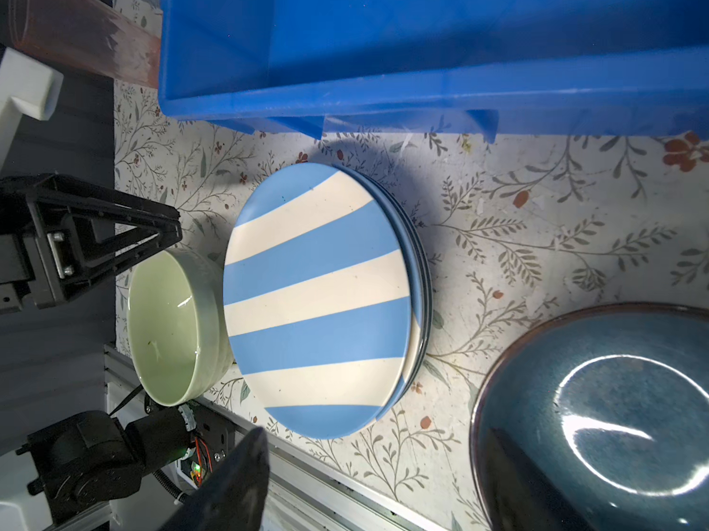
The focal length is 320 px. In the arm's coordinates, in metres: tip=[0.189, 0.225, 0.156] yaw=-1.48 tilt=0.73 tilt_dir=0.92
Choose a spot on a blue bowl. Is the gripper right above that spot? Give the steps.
Blue bowl: pixel (654, 430)
Spot straight below the gripper: (494, 342)
Error right in the image ≈ 0.082 m
Error up in the image ≈ -0.033 m
Image right, in the arm's axes = (cos(yaw), sin(yaw)) = (cos(-1.48), sin(-1.48)) = (0.091, -0.996)
Image up, in the arm's axes = (-sin(yaw), cos(yaw)) = (0.996, 0.091)
Move = error right × image right + error up × image up = 0.082 × (0.091, -0.996) + (-0.033) × (0.996, 0.091) = (-0.025, -0.085) m
Goal = tip + move = (0.189, 0.225) + (-0.025, -0.085) = (0.164, 0.140) m
Length of the move = √((-0.025)² + (-0.085)²) = 0.089 m
Lined up (within 0.02 m)? 0.089 ≥ 0.02, so no
